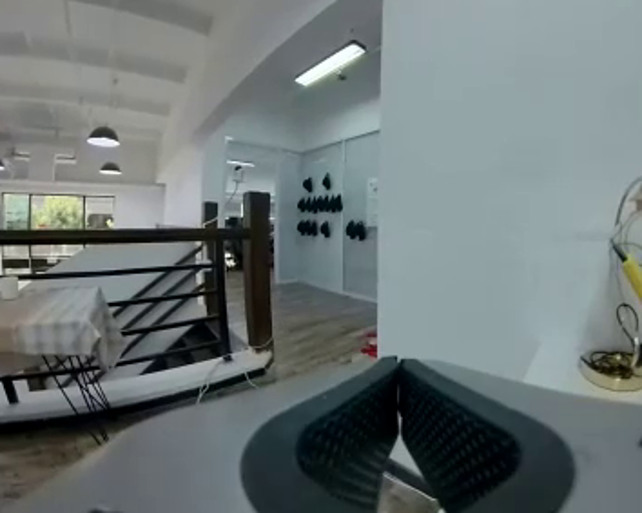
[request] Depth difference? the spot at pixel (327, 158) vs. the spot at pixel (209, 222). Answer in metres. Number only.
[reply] 1.19
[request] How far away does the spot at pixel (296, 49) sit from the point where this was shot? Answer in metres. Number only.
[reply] 1.50
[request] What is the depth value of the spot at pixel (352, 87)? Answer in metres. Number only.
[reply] 3.69
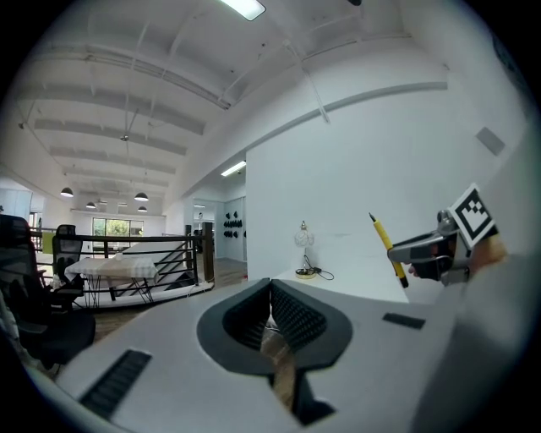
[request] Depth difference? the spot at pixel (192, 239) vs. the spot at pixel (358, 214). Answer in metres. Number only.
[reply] 1.27
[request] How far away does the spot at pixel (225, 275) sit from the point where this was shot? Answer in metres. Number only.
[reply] 3.02
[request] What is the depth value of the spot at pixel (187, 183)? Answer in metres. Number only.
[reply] 3.09
